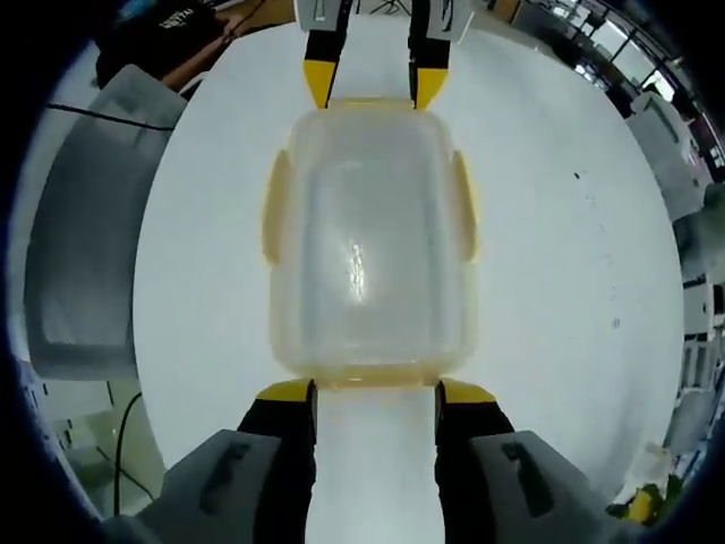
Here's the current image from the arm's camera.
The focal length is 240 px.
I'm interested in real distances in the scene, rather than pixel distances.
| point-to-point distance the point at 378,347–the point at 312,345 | 2.1 inches |
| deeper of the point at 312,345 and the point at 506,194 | The point at 506,194 |
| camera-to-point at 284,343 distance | 7.1 inches |
